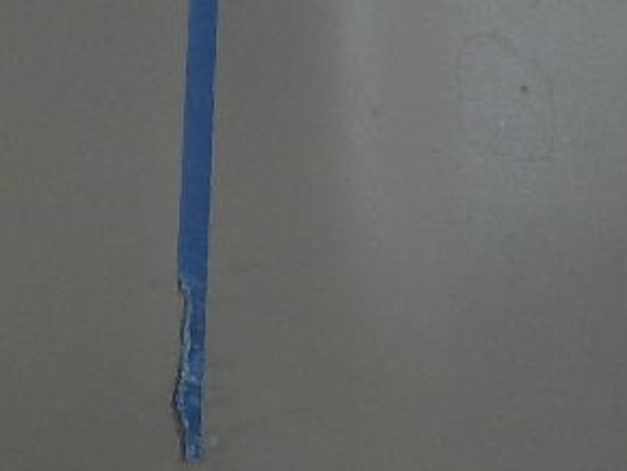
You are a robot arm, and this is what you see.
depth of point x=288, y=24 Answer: 365 millimetres or so.
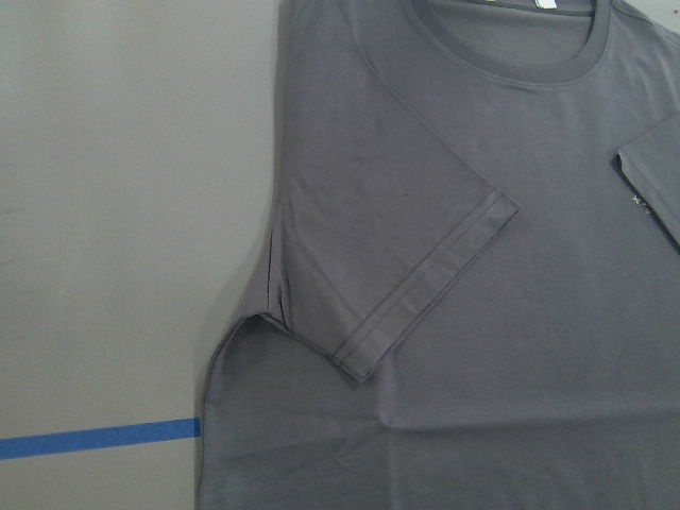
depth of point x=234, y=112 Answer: 337 millimetres or so.
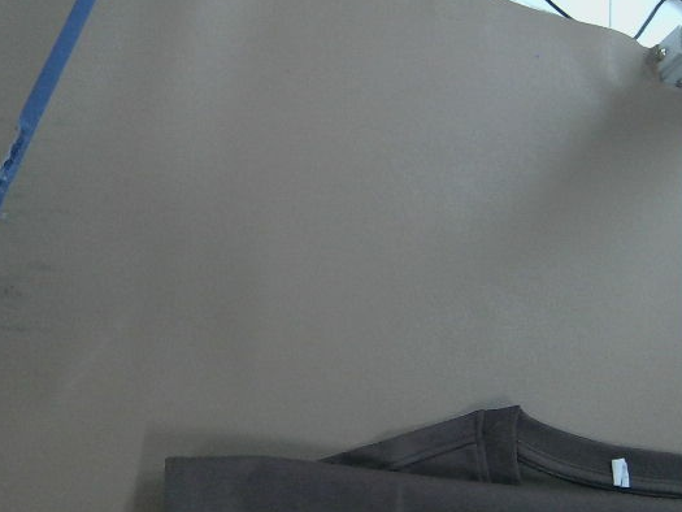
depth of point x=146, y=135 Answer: 325 millimetres or so.
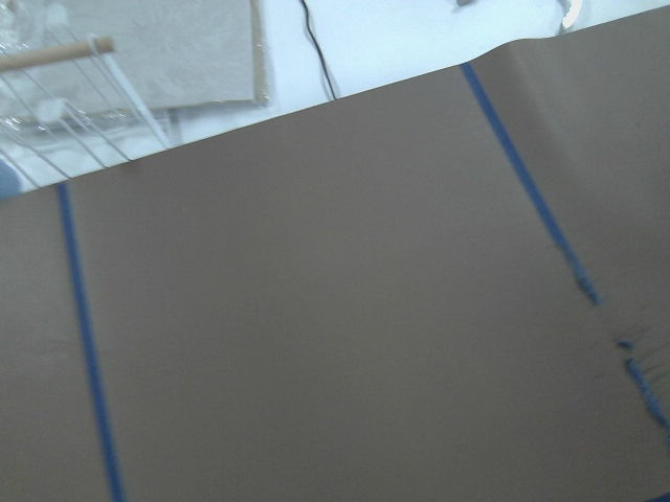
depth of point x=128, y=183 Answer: 456 millimetres or so.
